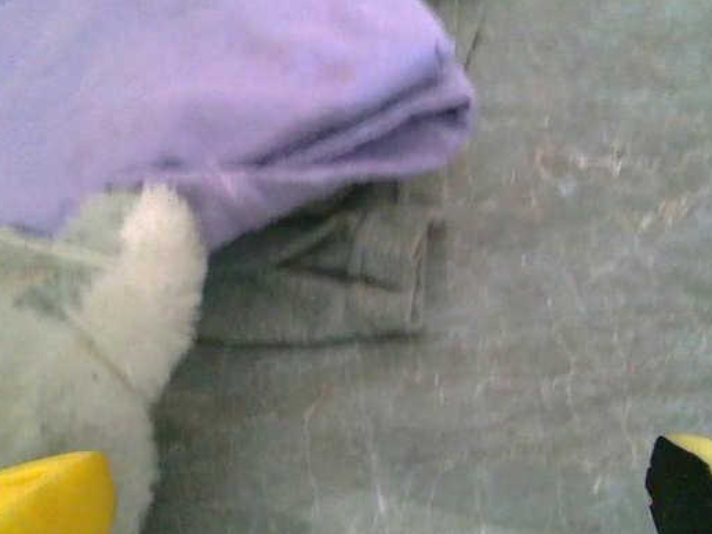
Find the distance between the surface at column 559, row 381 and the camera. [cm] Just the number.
16.7
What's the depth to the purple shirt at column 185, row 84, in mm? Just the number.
175
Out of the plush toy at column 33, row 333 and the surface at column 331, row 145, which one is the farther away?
surface at column 331, row 145
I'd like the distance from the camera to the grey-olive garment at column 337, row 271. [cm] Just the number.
18.6
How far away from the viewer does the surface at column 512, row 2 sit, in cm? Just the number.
32.2
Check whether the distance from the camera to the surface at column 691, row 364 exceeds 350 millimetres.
No
